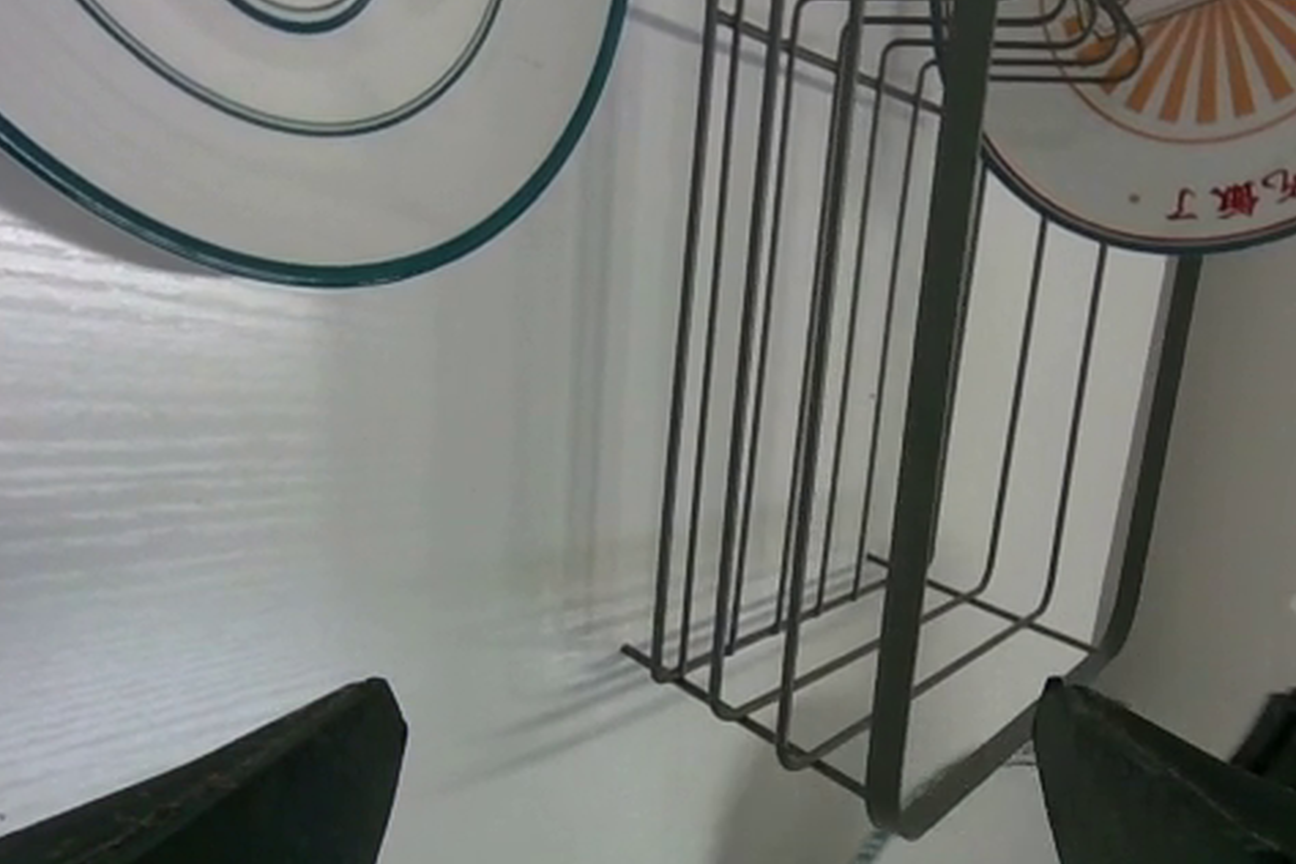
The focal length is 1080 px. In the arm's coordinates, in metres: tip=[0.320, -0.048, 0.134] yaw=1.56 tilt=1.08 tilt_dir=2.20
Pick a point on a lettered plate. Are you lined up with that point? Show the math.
Lettered plate: at (296, 97)
Spot straight below the gripper: (191, 552)
Error right in the image ≈ 0.031 m
Error up in the image ≈ 0.088 m
Image right, in the arm's axes = (cos(yaw), sin(yaw)) = (cos(1.56), sin(1.56)) = (0.011, 1.000)
Image up, in the arm's axes = (-sin(yaw), cos(yaw)) = (-1.000, 0.011)
Move = error right · image right + error up · image up = 0.031 · (0.011, 1.000) + 0.088 · (-1.000, 0.011) = (-0.088, 0.032) m
New position = tip + move = (0.320, -0.048) + (-0.088, 0.032) = (0.232, -0.016) m
Distance to move = √((-0.088)² + 0.032²) = 0.094 m
Lined up (within 0.02 m)? 0.094 ≥ 0.02, so no
